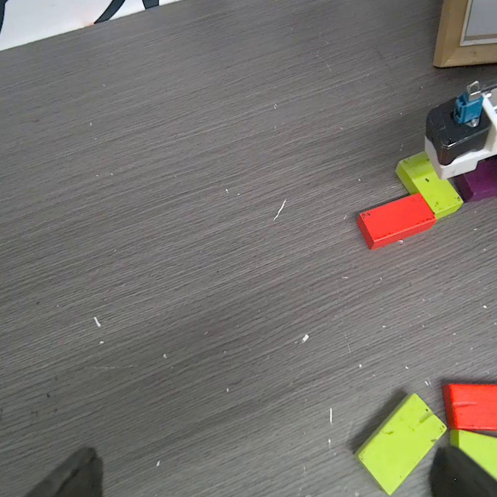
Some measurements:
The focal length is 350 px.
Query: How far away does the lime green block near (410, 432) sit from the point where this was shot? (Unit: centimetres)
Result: 24.1 cm
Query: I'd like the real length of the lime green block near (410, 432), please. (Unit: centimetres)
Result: 5.8 cm
